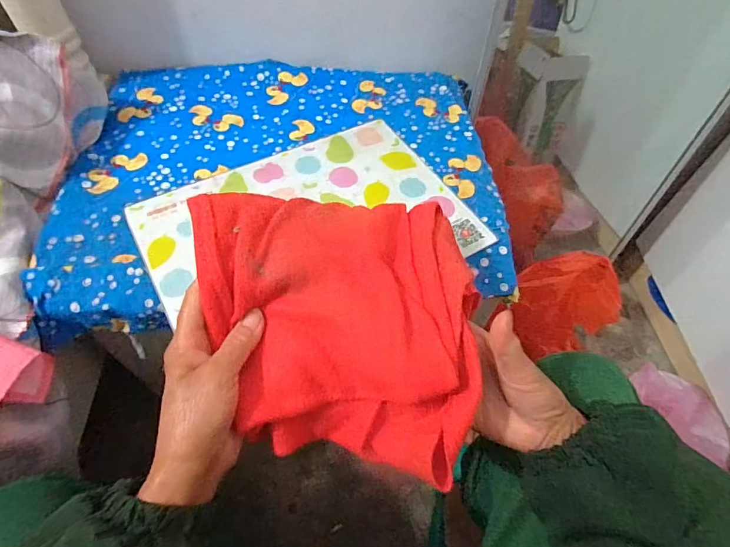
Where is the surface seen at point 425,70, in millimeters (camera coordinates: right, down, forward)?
(95, -317, 662)

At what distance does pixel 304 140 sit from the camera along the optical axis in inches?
22.18

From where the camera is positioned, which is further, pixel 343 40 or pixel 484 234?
pixel 343 40

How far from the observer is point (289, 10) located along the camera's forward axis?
24.19 inches

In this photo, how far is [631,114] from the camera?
99.0 cm

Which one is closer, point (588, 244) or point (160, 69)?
point (160, 69)

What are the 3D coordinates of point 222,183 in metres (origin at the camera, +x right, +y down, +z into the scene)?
(-0.171, -0.108, 0.508)

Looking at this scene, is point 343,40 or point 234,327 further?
point 343,40

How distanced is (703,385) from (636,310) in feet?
0.737

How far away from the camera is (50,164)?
470 mm

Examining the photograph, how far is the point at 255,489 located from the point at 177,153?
0.580 metres

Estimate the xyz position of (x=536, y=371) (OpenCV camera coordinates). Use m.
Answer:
(0.128, 0.073, 0.318)

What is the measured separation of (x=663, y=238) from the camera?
0.929 metres

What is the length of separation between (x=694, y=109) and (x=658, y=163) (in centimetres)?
13.5

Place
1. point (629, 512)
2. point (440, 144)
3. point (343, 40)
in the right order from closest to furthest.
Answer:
point (629, 512) < point (440, 144) < point (343, 40)

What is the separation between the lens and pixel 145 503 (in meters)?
0.251

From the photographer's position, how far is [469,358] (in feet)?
1.004

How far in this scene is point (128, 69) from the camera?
0.635 metres

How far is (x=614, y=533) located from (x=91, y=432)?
1.975 ft

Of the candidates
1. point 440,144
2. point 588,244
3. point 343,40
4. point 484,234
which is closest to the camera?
point 484,234

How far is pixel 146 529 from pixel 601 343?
997 millimetres

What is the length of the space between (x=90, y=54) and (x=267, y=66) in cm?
24.2

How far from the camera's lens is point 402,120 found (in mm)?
592
